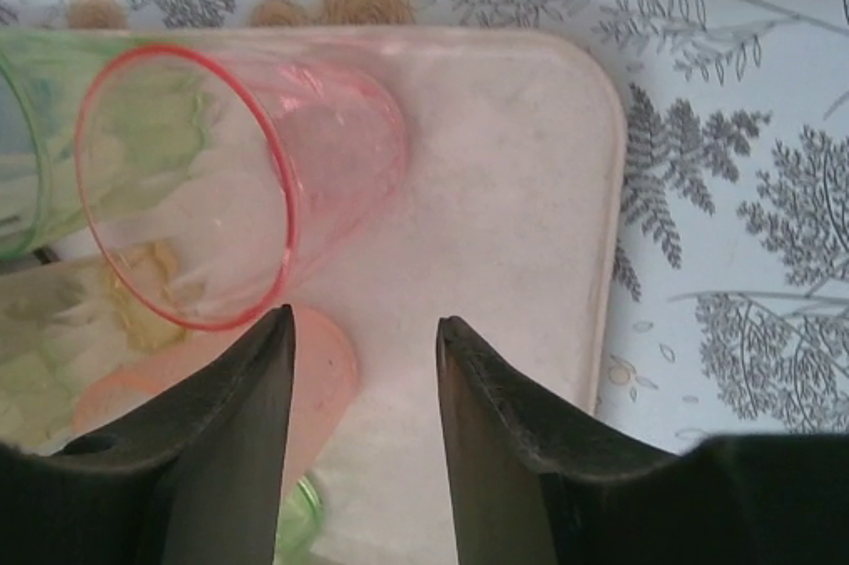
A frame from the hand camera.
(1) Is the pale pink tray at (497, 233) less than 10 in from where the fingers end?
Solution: yes
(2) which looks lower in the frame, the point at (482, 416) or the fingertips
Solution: the point at (482, 416)
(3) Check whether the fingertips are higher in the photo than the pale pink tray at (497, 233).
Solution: no
